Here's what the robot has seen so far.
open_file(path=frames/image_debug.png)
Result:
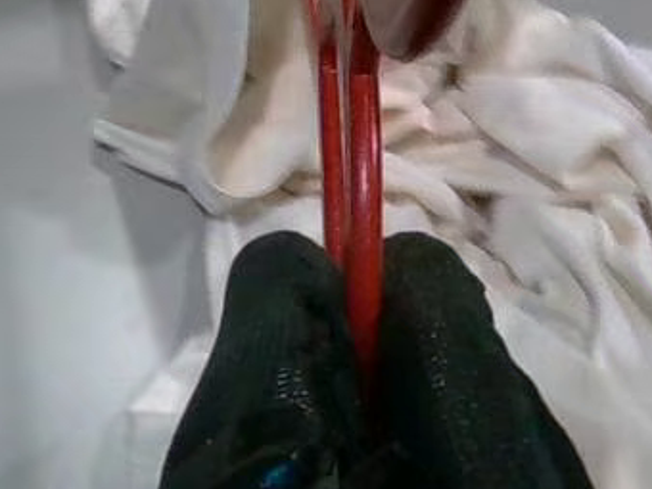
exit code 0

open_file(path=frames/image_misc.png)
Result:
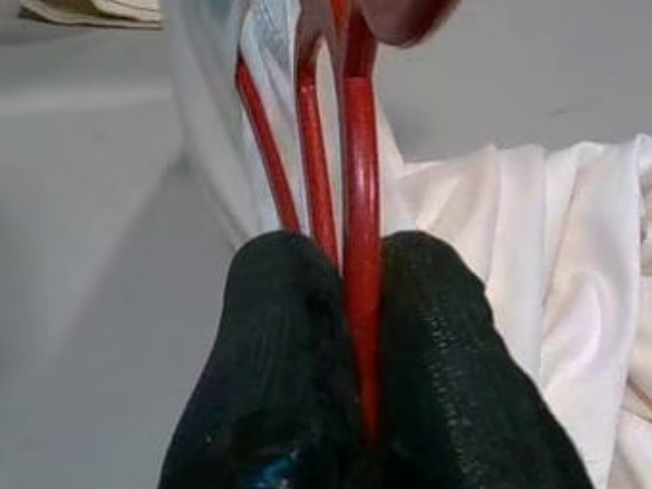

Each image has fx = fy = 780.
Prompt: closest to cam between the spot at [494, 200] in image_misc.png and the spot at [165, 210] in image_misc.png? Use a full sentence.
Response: Of the spot at [494, 200] in image_misc.png and the spot at [165, 210] in image_misc.png, the lower depth value goes to the spot at [494, 200] in image_misc.png.

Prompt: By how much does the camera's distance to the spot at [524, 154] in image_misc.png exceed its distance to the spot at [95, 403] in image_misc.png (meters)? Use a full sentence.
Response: The distance from the camera to the spot at [524, 154] in image_misc.png minus the distance to the spot at [95, 403] in image_misc.png comes out to 0.045 m.

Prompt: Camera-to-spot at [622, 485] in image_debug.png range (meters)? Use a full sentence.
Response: Seen from the camera, the spot at [622, 485] in image_debug.png lies at a depth of 0.182 m.

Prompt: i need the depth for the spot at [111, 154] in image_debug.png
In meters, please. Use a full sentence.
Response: The camera sees the spot at [111, 154] in image_debug.png at a depth of 0.330 m.

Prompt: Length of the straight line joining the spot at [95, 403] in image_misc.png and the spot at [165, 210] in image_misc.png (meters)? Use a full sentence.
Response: The 3D distance between the spot at [95, 403] in image_misc.png and the spot at [165, 210] in image_misc.png comes to 0.116 m.

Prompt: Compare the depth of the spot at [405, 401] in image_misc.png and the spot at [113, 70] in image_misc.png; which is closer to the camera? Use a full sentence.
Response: Between the spot at [405, 401] in image_misc.png and the spot at [113, 70] in image_misc.png, the one that comes first in depth is the spot at [405, 401] in image_misc.png.

